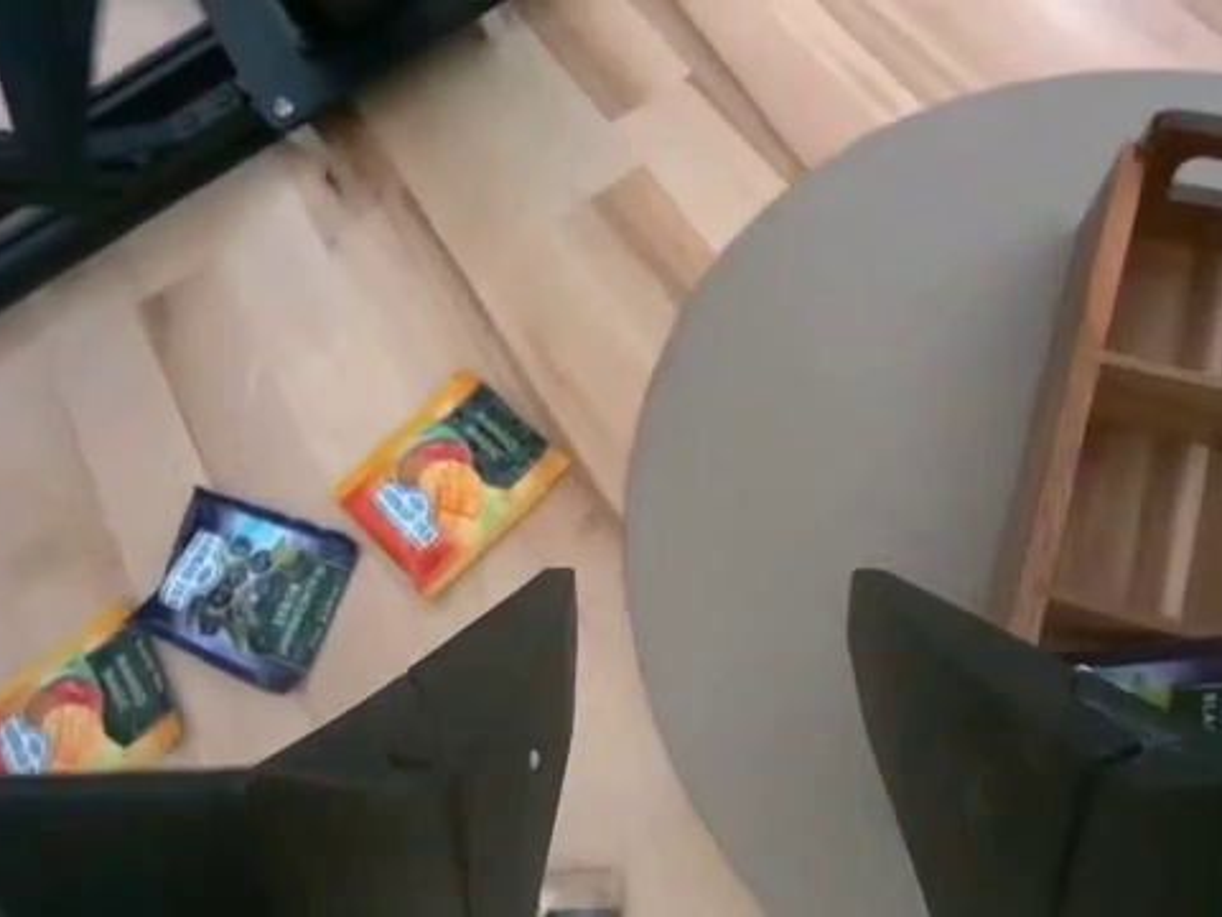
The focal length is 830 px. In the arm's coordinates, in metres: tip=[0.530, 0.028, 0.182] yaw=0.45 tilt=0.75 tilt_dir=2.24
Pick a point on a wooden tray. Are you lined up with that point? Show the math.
Wooden tray: at (1202, 406)
Where the gripper would land, going straight down: (779, 712)
Offset right in the image ≈ 0.139 m
Offset up in the image ≈ 0.087 m
Image right, in the arm's axes = (cos(yaw), sin(yaw)) = (cos(0.45), sin(0.45)) = (0.900, 0.435)
Image up, in the arm's axes = (-sin(yaw), cos(yaw)) = (-0.435, 0.900)
Move = offset right × image right + offset up × image up = 0.139 × (0.900, 0.435) + 0.087 × (-0.435, 0.900) = (0.087, 0.139) m
New position = tip + move = (0.530, 0.028) + (0.087, 0.139) = (0.617, 0.167) m
Distance to move = √(0.087² + 0.139²) = 0.164 m
Lined up (within 0.02 m)? 0.164 ≥ 0.02, so no
